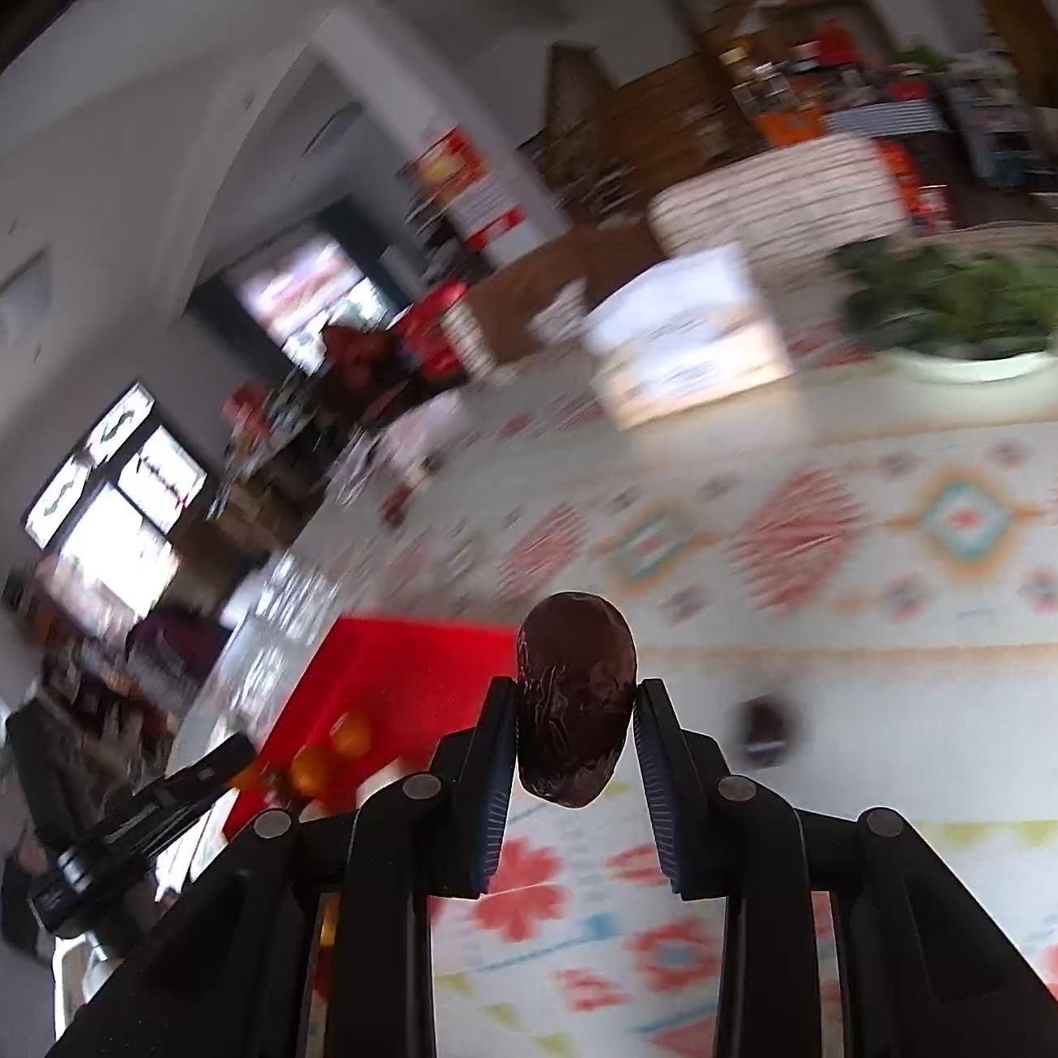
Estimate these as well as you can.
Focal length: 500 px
So which is further, the box or the date? Answer: It would be the box.
Along the viewing direction, how far away is the potted plant? (Unit: cm) No need to be exact. Answer: I'd estimate 21 cm.
